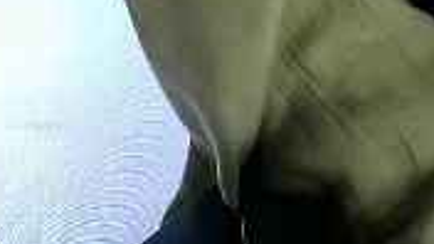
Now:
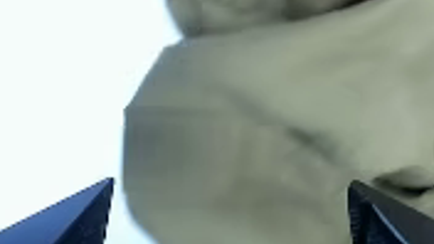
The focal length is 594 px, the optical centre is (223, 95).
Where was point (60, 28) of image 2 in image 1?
out of view
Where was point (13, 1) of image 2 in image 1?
out of view
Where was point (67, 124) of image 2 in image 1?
out of view
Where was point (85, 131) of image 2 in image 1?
out of view
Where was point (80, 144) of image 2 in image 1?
out of view
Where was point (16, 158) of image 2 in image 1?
out of view
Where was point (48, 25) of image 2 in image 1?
out of view
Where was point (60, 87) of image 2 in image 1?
out of view
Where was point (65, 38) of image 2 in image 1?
out of view
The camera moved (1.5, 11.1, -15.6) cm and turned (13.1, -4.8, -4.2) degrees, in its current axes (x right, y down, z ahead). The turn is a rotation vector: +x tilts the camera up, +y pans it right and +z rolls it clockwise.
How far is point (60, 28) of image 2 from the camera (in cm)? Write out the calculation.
Match in image 1: out of view, so can't triangulate
Depth by eye ≈ 29.4 cm
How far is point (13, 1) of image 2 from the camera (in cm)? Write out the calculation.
Match in image 1: out of view, so can't triangulate
Depth by eye ≈ 28.0 cm
